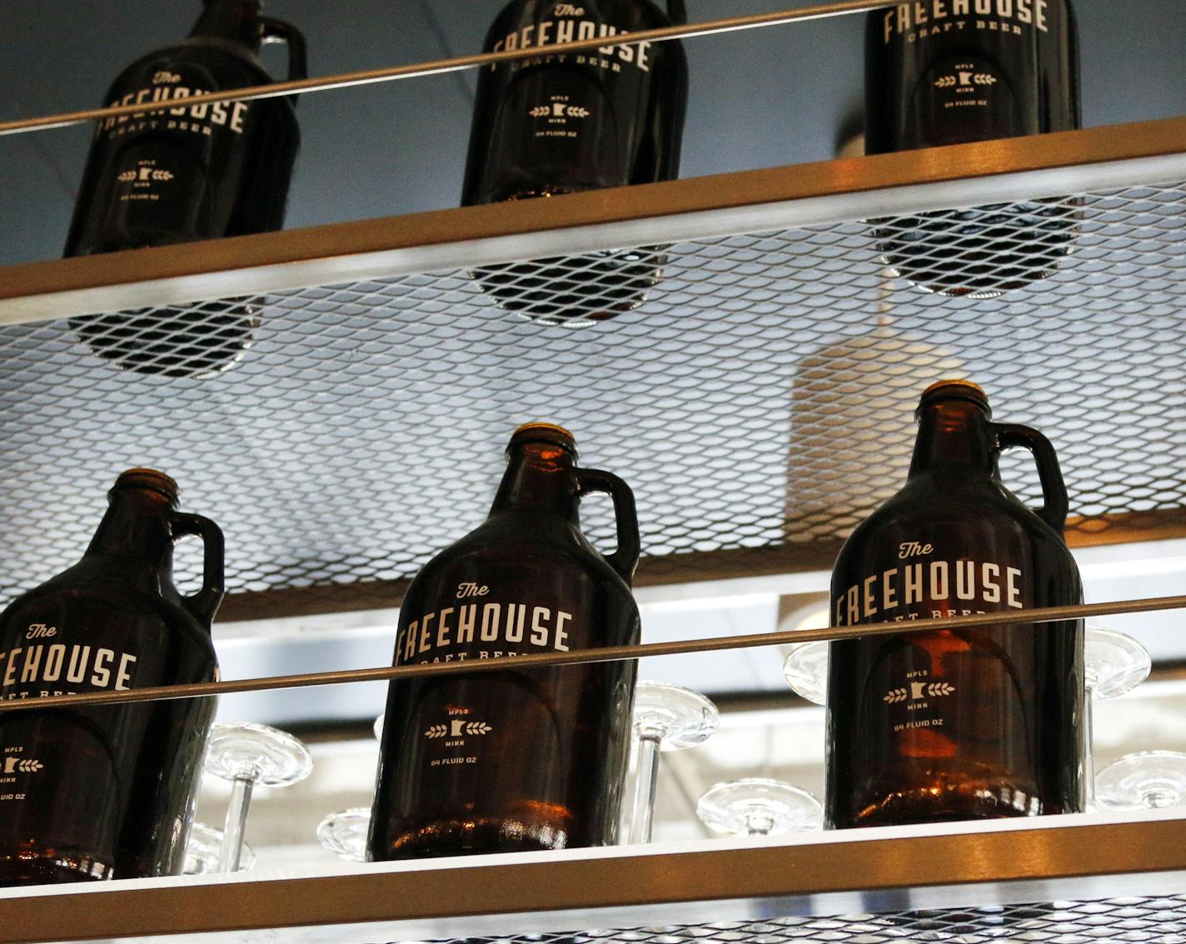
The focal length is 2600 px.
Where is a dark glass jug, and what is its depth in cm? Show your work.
Position in the image: (956, 680)
Endpoints: (942, 818), (974, 384)
Size in the image = √((974 - 942)² + (818 - 384)²) = 435 px
Physical size ≈ 26.5 cm
Distance = focal length · physical size / size in the image = 2600 · 26.5 / 435 = 158.4 cm
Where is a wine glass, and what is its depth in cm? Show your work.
Position in the image: (1107, 681)
Endpoints: (1088, 806), (1116, 631)
Size in the image = √((1116 - 1088)² + (806 - 631)²) = 177 px
Physical size ≈ 12.6 cm
Distance = focal length · physical size / size in the image = 2600 · 12.6 / 177 = 185.1 cm
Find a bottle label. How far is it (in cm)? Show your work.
Position in the image: (934, 657)
Endpoints: (930, 754), (939, 548)
Size in the image = √((939 - 930)² + (754 - 548)²) = 206 px
Physical size ≈ 12.5 cm
Distance = focal length · physical size / size in the image = 2600 · 12.5 / 206 = 157.8 cm
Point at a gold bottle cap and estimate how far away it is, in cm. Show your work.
Position in the image: (955, 392)
Endpoints: (923, 392), (987, 394)
Size in the image = √((987 - 923)² + (394 - 392)²) = 64 px
Physical size ≈ 4.3 cm
Distance = focal length · physical size / size in the image = 2600 · 4.3 / 64 = 174.7 cm
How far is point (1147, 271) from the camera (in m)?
1.729
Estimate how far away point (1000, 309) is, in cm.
179.2
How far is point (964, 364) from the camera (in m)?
1.890
